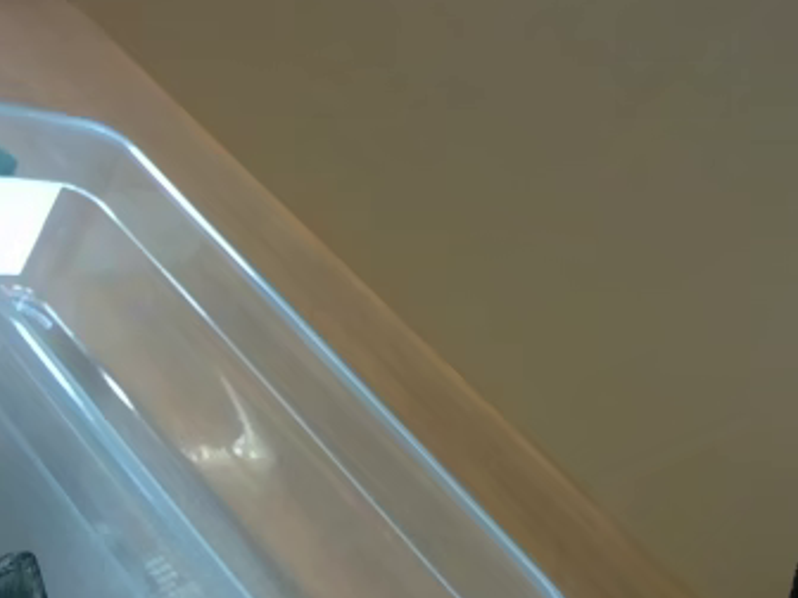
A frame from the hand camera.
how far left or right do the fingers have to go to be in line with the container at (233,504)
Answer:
0.101m to the left.
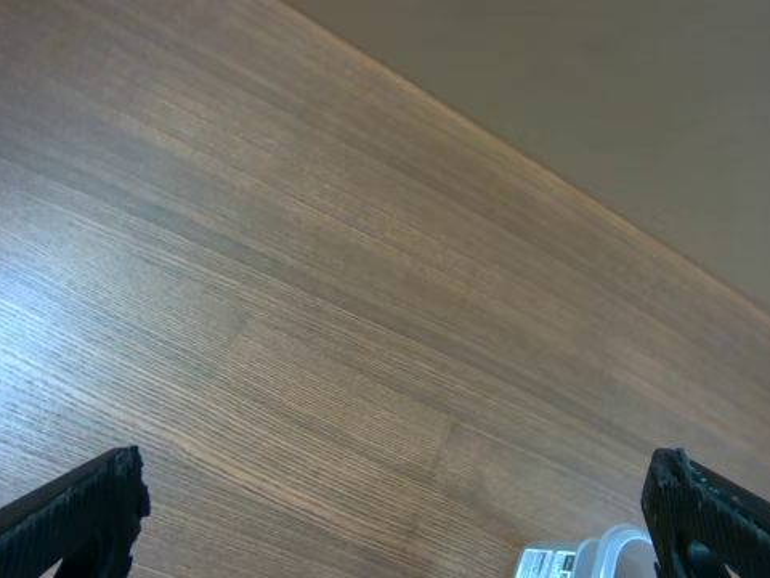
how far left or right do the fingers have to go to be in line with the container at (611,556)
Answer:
0.116m to the right.
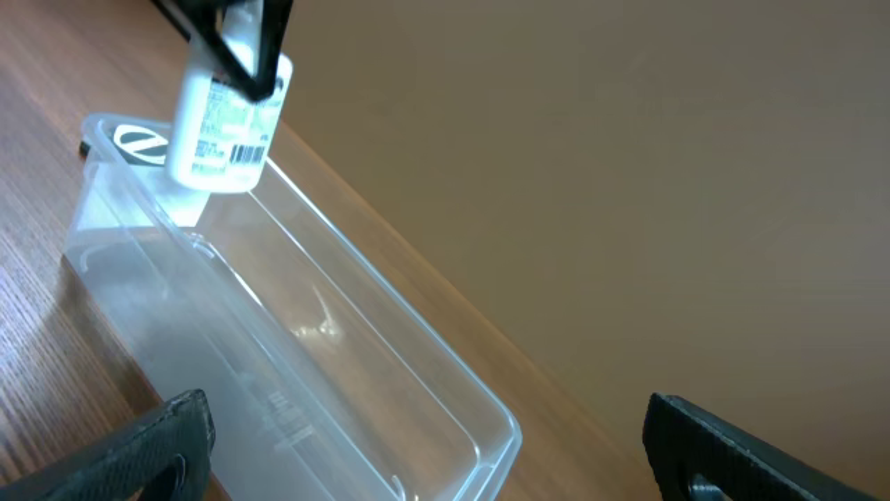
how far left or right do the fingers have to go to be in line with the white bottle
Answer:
0.134m to the left.
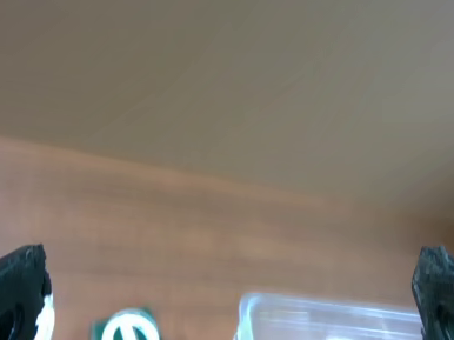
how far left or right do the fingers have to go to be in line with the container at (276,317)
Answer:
0.046m to the right.
